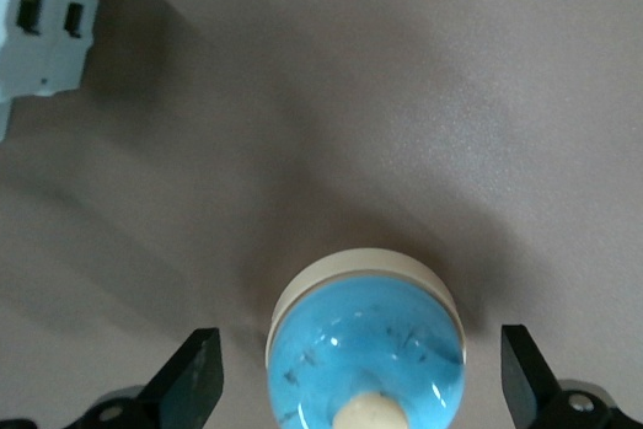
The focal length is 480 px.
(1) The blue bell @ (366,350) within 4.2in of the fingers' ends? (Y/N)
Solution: Y.
